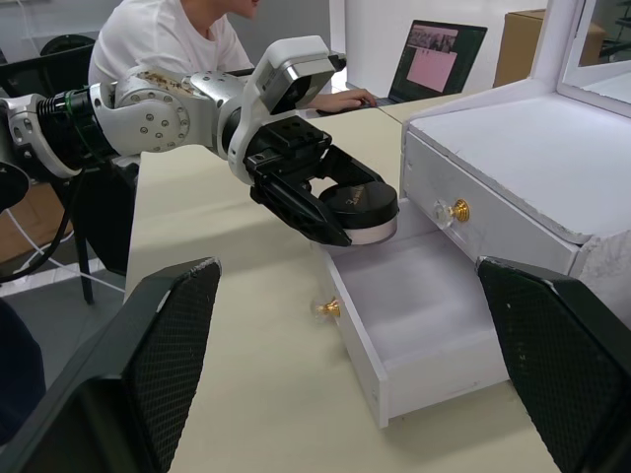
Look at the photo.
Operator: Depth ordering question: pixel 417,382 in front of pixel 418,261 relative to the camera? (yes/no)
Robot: yes
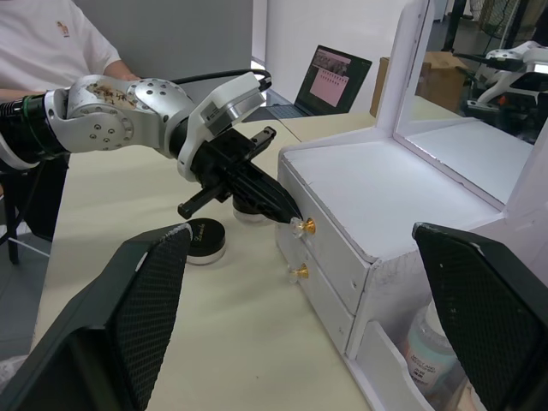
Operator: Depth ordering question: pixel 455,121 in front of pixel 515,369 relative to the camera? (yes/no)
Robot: no
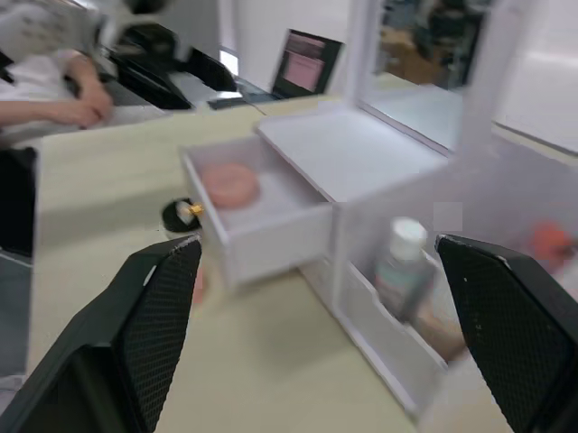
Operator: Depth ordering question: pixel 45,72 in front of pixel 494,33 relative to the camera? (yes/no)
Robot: no
